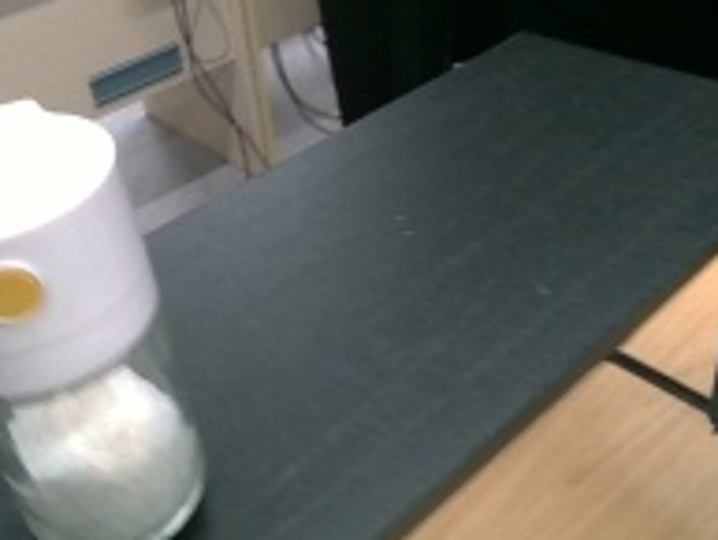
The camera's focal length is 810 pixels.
Question: Does the jar at (61, 337) or pixel (682, 303) sit farther from the camera?
Answer: pixel (682, 303)

Question: How much farther away does pixel (310, 50) sit than pixel (537, 150)? (in mm) Roughly is fine.
Answer: 2062

Question: Give me the depth of pixel (440, 307). (in mm) Roughly is fine.
Answer: 342

Question: Give me the range from the camera to pixel (474, 340). (in mm) Roughly is fine.
Answer: 324

Question: Checking: how far is pixel (399, 437) from my camera right now? (in mm) Roughly is fine.
Answer: 291

Question: How far is pixel (537, 150) to the jar at (61, 337)? (in mm) Roughly is fine.
Answer: 291

